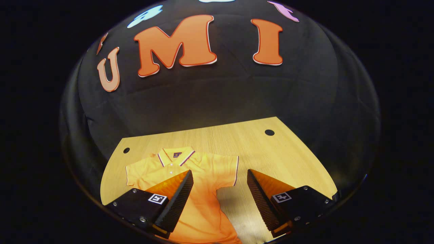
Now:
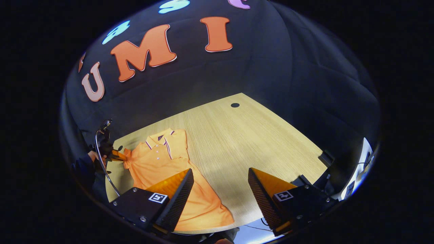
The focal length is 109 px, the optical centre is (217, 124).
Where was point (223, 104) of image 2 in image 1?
[256, 129]
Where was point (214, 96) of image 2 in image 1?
[248, 115]
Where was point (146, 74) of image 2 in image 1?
[174, 73]
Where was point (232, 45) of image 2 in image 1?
[282, 60]
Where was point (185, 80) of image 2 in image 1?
[221, 91]
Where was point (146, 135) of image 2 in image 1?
[160, 146]
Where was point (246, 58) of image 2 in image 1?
[292, 78]
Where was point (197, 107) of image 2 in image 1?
[225, 125]
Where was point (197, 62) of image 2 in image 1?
[240, 72]
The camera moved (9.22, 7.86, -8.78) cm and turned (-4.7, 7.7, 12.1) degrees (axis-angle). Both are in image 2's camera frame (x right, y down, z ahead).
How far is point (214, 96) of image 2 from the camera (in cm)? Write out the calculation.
Match in image 1: (248, 115)
Lens distortion: too large to triangulate
Depth by eye ≈ 69.2 cm
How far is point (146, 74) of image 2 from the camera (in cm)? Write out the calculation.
Match in image 1: (174, 73)
Lens distortion: too large to triangulate
Depth by eye ≈ 42.7 cm
